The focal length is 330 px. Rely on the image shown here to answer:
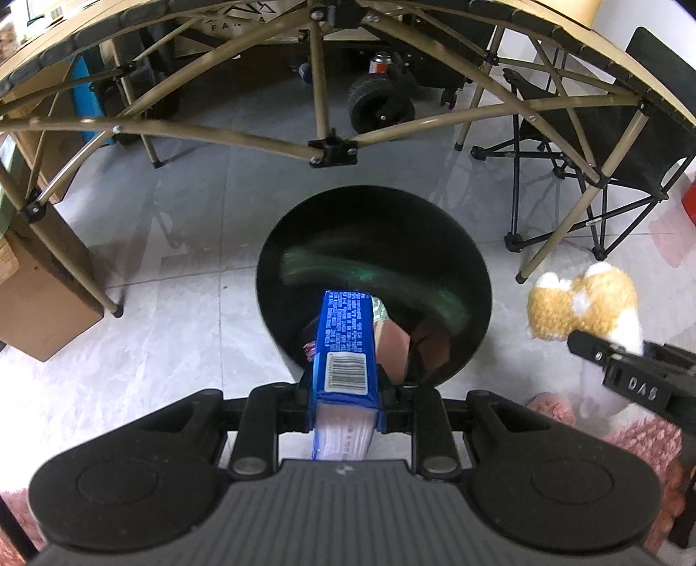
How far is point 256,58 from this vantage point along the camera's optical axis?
3.449 feet

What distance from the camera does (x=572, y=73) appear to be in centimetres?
35.5

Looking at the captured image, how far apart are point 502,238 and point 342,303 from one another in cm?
65.5

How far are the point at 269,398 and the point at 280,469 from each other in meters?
0.033

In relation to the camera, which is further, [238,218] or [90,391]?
[238,218]

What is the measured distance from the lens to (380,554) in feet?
0.120

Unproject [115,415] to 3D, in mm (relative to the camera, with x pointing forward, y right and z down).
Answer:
(443, -414, 225)

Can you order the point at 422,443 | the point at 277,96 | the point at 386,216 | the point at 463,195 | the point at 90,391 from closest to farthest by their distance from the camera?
the point at 422,443, the point at 386,216, the point at 90,391, the point at 463,195, the point at 277,96

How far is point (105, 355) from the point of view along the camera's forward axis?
49.0 centimetres

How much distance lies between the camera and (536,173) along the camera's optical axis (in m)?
0.828

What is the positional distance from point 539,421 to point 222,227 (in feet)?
2.208

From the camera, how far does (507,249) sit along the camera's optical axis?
672mm

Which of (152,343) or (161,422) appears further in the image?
(152,343)

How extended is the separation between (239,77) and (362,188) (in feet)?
3.308

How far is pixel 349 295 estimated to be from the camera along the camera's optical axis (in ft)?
0.539

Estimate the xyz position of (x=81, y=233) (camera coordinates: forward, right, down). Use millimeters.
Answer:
(614, -675, -145)

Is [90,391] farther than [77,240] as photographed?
No

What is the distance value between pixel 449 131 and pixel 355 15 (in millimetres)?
807

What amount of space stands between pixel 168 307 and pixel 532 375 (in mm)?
711

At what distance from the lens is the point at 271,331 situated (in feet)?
0.853

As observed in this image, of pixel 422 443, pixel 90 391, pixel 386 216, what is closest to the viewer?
pixel 422 443

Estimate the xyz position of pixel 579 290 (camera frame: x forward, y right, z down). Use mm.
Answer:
(204, 181, 1)

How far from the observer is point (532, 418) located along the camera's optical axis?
7.4cm
